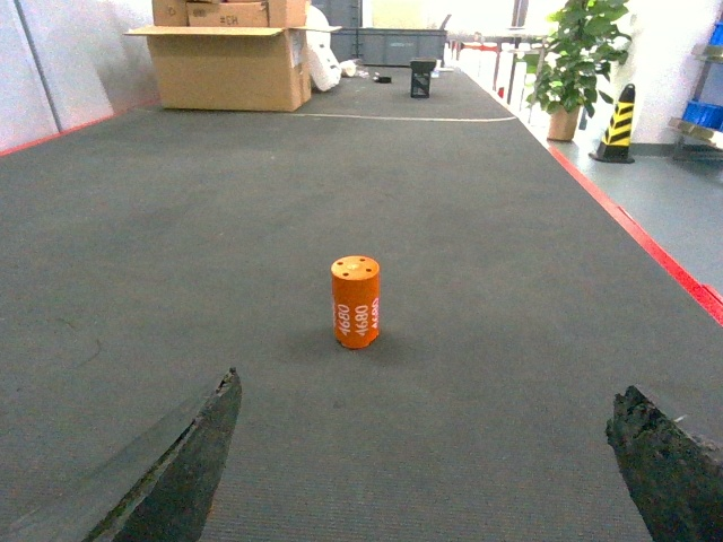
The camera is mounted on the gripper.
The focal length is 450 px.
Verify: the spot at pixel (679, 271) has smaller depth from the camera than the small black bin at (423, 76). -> Yes
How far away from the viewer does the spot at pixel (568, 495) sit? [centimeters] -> 29.9
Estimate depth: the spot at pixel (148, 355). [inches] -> 16.4
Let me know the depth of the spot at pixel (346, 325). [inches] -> 16.4
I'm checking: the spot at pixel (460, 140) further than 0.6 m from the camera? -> Yes
